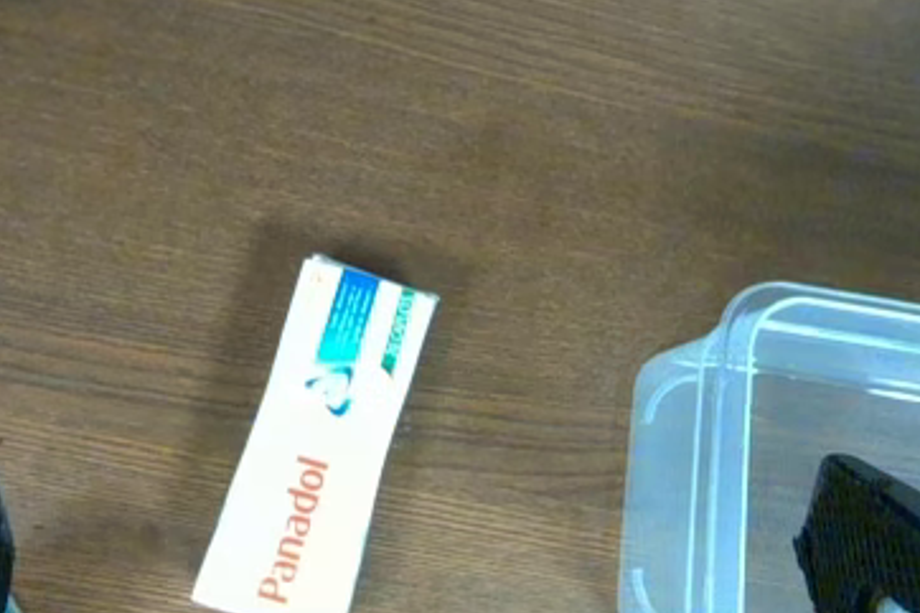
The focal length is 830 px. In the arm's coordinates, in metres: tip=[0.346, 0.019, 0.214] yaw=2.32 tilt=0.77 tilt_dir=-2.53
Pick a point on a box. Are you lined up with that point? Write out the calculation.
Box: at (318, 451)
Going straight down, the gripper lands at: (335, 483)
Offset right in the picture: about -0.007 m
Offset up in the picture: about 0.010 m
Picture right, in the arm's axes = (cos(yaw), sin(yaw)) = (cos(2.32), sin(2.32)) = (-0.681, 0.732)
Picture up, in the arm's axes = (-sin(yaw), cos(yaw)) = (-0.732, -0.681)
Move = offset right * picture right + offset up * picture up = -0.007 * (-0.681, 0.732) + 0.010 * (-0.732, -0.681) = (-0.003, -0.012) m
New position = tip + move = (0.346, 0.019) + (-0.003, -0.012) = (0.343, 0.007) m
Length of the move = sqrt((-0.003)^2 + (-0.012)^2) = 0.012 m
Lined up (within 0.02 m)? 0.012 < 0.02, so yes
